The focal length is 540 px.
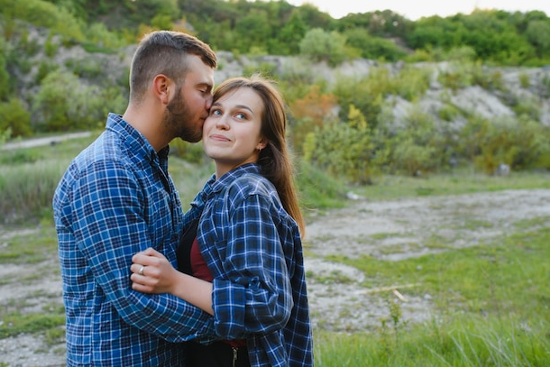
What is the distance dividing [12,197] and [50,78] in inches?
634

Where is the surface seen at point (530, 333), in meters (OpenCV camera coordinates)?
(1.64, 0.96, 3.47)

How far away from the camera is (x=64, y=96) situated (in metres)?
24.3

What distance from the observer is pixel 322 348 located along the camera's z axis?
3824 mm

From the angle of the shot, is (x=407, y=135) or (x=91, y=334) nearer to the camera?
(x=91, y=334)

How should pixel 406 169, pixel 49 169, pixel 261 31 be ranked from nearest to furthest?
pixel 49 169, pixel 406 169, pixel 261 31

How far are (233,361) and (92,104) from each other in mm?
23532

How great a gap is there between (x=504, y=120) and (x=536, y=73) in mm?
15237

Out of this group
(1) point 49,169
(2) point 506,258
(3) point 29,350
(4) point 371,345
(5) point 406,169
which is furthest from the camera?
(5) point 406,169

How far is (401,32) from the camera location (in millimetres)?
52321

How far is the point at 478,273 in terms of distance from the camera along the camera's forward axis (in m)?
6.99

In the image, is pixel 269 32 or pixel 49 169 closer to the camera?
pixel 49 169

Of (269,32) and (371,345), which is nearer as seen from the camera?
(371,345)

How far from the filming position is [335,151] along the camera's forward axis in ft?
59.3

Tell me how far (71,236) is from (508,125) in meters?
23.4

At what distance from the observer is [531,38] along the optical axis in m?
49.4

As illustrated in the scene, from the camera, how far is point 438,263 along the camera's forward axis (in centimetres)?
757

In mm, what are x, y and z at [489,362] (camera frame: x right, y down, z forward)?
(1284, 1071, 3252)

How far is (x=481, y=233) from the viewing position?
9.55m

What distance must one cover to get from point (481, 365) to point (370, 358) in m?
0.69

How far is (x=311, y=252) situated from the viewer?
27.3 ft

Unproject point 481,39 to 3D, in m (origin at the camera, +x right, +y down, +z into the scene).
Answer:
(17.58, -12.31, 46.39)

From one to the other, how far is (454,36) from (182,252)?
49.8 metres
